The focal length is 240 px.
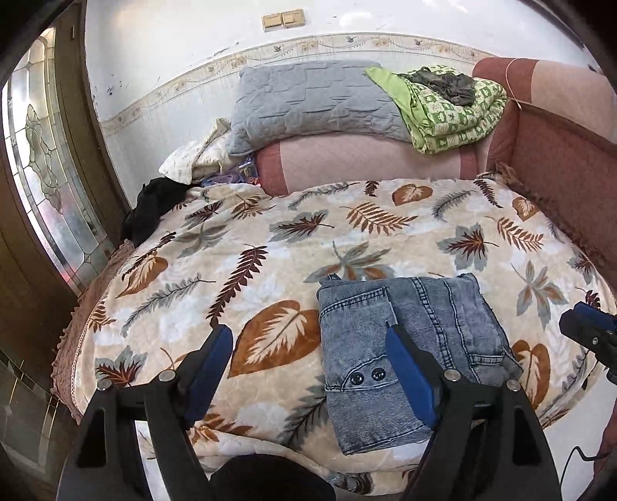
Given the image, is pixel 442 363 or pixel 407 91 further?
pixel 407 91

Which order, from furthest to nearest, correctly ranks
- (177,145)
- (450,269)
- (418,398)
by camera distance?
(177,145)
(450,269)
(418,398)

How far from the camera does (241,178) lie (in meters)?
0.759

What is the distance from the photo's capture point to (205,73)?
0.710m

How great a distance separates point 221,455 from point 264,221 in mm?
537

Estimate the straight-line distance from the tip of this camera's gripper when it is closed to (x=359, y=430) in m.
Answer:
0.138

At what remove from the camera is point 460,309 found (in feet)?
0.805

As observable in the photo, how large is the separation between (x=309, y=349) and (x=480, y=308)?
9.58 inches

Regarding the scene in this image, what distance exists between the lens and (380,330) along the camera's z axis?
0.251 meters

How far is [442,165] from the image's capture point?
0.662 metres

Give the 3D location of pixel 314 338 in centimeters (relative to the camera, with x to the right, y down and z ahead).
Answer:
(0.9, 10.1, 31.3)

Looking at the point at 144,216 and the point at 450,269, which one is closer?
the point at 450,269

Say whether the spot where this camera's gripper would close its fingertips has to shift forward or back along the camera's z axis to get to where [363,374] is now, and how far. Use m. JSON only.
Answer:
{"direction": "forward", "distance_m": 0.097}

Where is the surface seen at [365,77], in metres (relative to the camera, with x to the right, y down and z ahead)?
(0.198, -0.647, 0.609)

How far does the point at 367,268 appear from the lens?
16.42 inches

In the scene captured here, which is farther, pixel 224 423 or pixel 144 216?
pixel 144 216

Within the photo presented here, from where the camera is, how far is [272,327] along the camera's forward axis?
0.339m

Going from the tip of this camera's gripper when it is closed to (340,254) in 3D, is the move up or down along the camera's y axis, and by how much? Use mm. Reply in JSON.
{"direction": "up", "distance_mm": 56}

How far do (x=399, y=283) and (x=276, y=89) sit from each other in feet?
2.474

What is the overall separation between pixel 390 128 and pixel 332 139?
0.189 m

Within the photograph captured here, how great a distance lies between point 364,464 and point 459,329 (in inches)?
7.64

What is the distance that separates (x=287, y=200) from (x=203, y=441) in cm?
64.3

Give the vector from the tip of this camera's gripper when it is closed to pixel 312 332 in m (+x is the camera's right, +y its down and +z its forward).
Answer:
(0.007, 0.060, 0.192)

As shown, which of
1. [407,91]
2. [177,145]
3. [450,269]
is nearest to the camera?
[450,269]

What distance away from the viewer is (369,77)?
60.6cm

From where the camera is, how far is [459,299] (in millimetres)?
256

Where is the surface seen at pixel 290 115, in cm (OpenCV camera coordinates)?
(-5.5, -46.7, 63.1)
